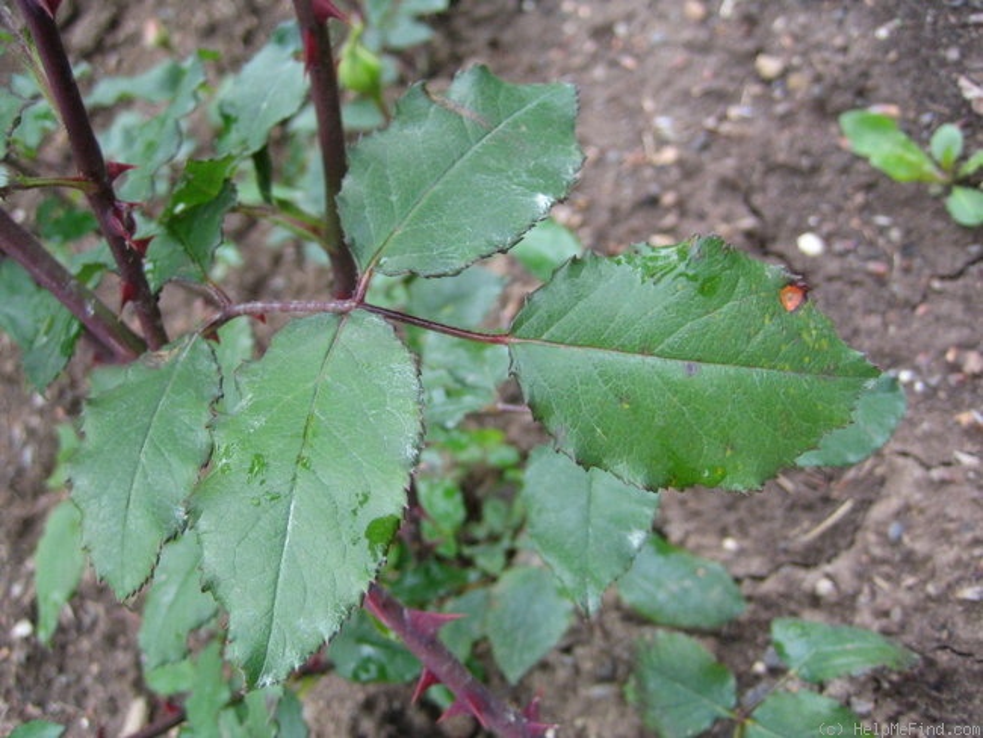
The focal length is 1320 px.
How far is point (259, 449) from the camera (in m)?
0.179
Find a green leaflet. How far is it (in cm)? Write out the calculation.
Pixel: (307, 486)
Edges: (253, 682), (356, 313)
Size in the image = sqrt((356 - 253)^2 + (682 - 313)^2) = 383 px
Actual size ≈ 5.1 cm
Depth = focal length * actual size / size in the image = 1320 * 5.1 / 383 = 17.6 cm
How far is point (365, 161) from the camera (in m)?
0.202
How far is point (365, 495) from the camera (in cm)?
17.6
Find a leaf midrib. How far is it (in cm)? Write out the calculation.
Pixel: (294, 489)
Edges: (260, 676), (342, 316)
Size in the image = sqrt((342 - 260)^2 + (676 - 316)^2) = 369 px
Actual size ≈ 5.2 cm
Depth = focal length * actual size / size in the image = 1320 * 5.2 / 369 = 18.6 cm
